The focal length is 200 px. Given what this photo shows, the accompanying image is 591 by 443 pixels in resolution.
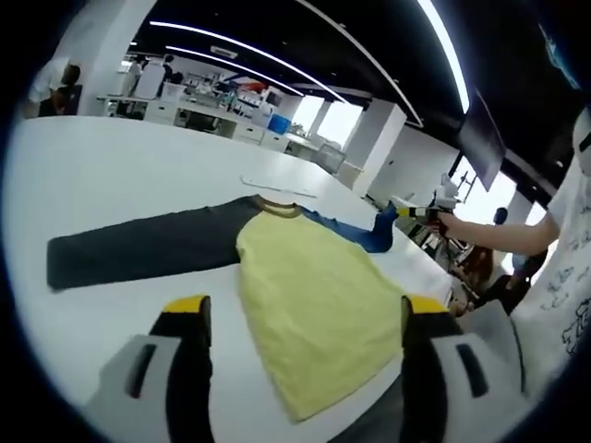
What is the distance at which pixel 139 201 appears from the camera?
0.261 meters

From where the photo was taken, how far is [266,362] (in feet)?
0.528

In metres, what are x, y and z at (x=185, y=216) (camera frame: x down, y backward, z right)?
(0.002, -0.299, -0.211)

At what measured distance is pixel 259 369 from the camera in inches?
5.89

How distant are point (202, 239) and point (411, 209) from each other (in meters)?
0.518

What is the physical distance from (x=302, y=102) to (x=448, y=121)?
5004 millimetres

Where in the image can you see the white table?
[111, 171]

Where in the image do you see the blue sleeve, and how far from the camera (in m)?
(355, 233), 0.580 m

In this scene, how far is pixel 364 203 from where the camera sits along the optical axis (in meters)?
1.035

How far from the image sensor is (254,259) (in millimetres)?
286

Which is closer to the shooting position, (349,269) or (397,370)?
(397,370)

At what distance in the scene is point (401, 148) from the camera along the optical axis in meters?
4.803

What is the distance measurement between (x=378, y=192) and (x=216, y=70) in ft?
21.305

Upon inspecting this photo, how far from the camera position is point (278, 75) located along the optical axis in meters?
5.463

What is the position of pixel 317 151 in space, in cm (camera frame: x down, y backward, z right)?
(-101.2, -297.4, 20.7)

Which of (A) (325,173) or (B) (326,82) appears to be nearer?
(A) (325,173)

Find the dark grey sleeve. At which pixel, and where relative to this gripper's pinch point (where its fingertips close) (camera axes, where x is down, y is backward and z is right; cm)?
(138, 249), offset (-0.4, -6.6, -22.3)

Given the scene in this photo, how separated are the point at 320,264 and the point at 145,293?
0.299 metres

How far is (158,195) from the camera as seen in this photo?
30.6 centimetres

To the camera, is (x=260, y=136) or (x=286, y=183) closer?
(x=286, y=183)
